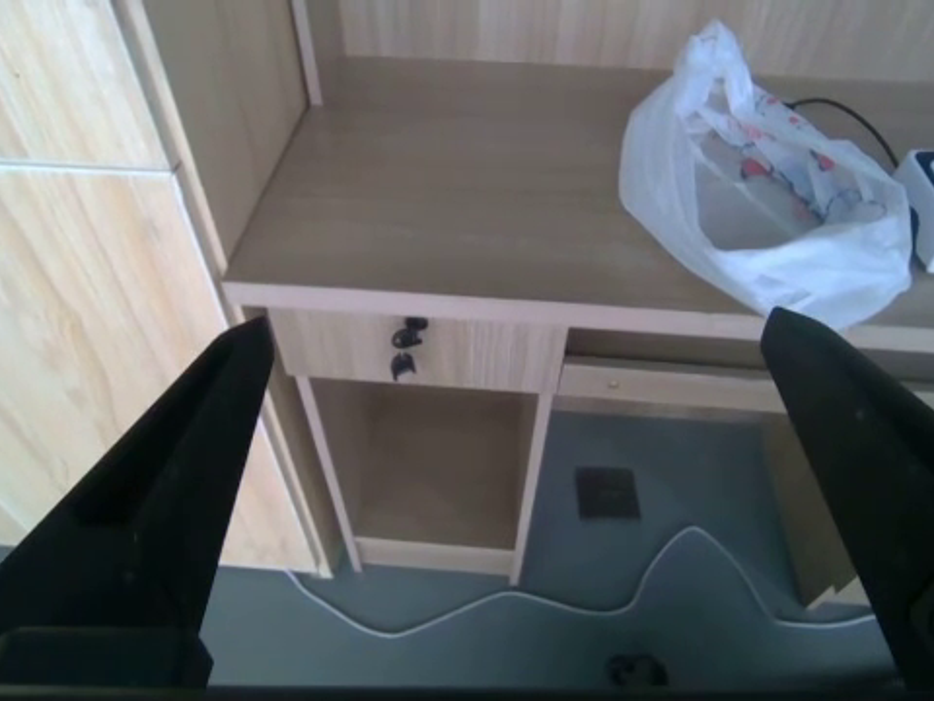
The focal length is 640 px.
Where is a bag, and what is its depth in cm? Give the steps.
Location: (773, 207)
Edge pixels: (649, 96), (883, 307)
Apparent span = √((883 − 649)² + (307 − 96)²) = 315 px
Actual span ≈ 25.9 cm
Distance from the camera = focal length × actual span ÷ apparent span = 640 × 25.9 ÷ 315 = 52.6 cm
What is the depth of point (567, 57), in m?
0.733
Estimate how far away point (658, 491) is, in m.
1.030
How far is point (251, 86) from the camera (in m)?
0.541
